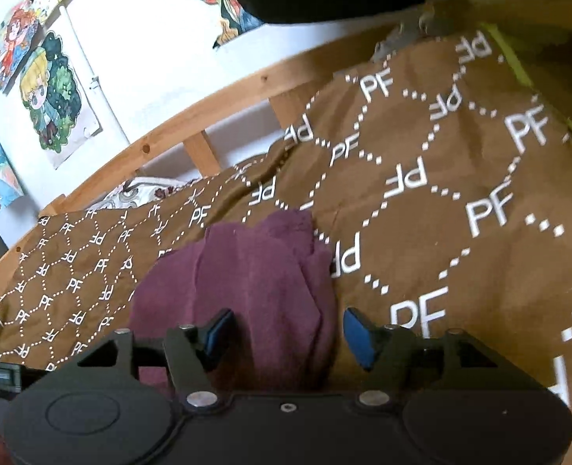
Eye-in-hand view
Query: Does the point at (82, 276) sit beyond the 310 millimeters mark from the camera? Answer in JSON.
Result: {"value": true}
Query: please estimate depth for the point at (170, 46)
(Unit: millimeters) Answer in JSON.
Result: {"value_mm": 480}
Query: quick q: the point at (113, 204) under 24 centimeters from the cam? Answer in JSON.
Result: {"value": false}
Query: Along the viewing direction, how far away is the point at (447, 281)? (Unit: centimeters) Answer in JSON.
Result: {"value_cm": 12.6}
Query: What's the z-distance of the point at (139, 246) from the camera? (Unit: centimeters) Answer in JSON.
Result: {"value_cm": 40.8}
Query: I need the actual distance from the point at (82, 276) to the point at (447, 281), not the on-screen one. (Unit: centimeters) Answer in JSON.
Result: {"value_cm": 54.7}
